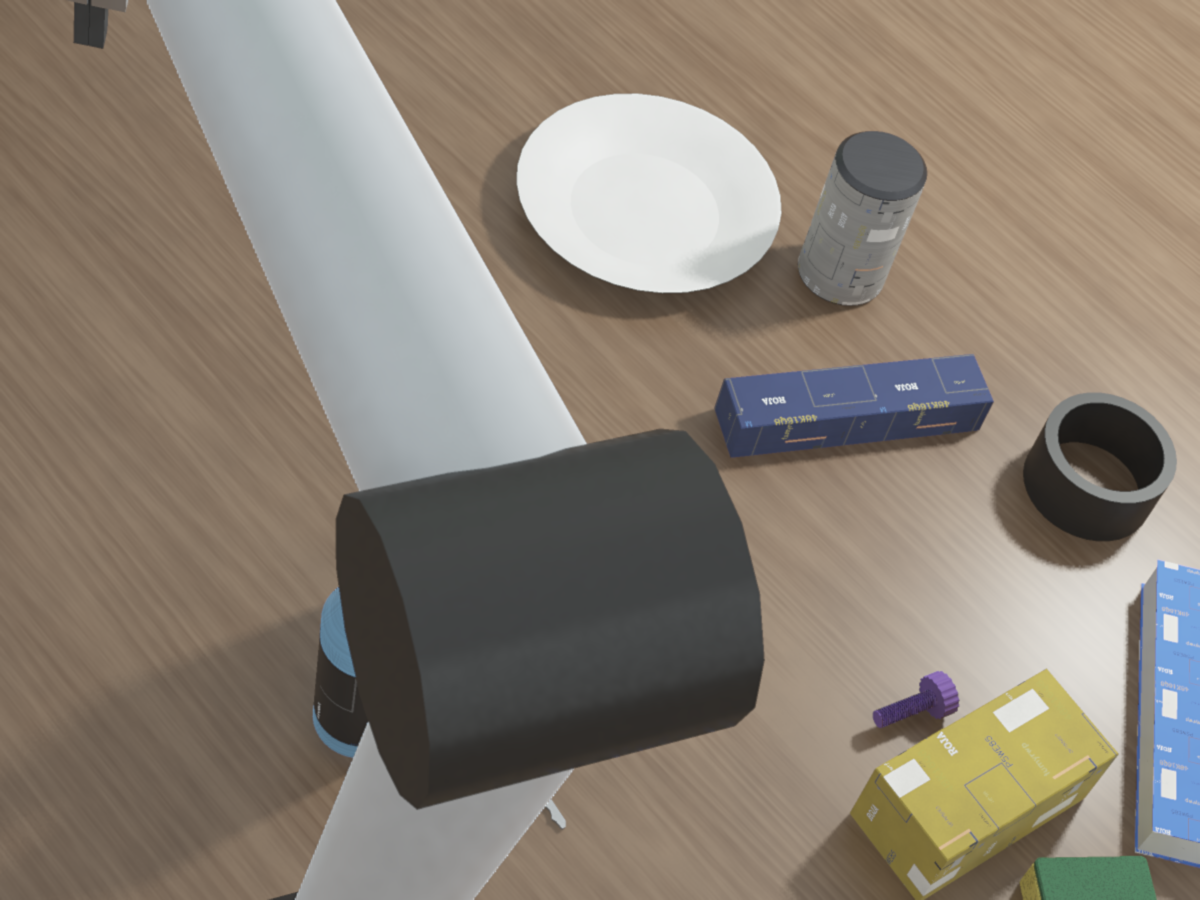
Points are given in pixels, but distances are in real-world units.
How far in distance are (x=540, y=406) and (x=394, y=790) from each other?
135 mm

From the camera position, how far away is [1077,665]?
53.12 inches

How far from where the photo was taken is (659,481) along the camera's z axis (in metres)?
0.503

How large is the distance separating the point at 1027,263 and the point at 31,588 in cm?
77.4

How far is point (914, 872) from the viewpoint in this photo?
47.96 inches

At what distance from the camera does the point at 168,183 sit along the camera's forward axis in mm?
1472

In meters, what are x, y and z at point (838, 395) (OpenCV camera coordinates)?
(0.164, -0.038, 1.407)

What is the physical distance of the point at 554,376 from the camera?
1.423m

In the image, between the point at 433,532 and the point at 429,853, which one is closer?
the point at 433,532

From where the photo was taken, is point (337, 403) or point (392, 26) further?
point (392, 26)

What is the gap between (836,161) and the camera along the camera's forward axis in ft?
4.666

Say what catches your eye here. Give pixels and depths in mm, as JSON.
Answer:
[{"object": "bolt", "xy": [929, 699], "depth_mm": 1293}]

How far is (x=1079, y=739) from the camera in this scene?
48.93 inches

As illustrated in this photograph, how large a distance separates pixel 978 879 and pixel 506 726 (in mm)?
828

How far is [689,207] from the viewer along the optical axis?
153.3cm

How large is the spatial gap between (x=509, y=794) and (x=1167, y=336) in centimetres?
108.6

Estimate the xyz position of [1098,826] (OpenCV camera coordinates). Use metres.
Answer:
(0.312, 0.236, 1.280)

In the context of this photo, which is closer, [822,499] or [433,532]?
[433,532]
